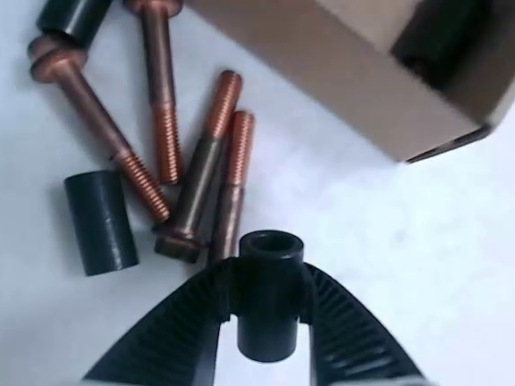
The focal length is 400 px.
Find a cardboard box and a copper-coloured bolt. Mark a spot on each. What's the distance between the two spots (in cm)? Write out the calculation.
Cardboard box: at (328, 45), depth ≈ 13.2 cm
Copper-coloured bolt: at (177, 241), depth ≈ 14.1 cm
Offset across the image ≈ 8.2 cm
Depth offset = 14.1 - 13.2 = 0.9 cm
Straight-line distance = sqrt(offset across the image^2 + depth offset^2) = sqrt(8.2^2 + 0.9^2) = 8.2 cm
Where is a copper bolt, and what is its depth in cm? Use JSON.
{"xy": [231, 198], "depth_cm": 15.2}
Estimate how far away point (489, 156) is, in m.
0.184
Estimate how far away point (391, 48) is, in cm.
17.5
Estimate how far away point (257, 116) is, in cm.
16.4
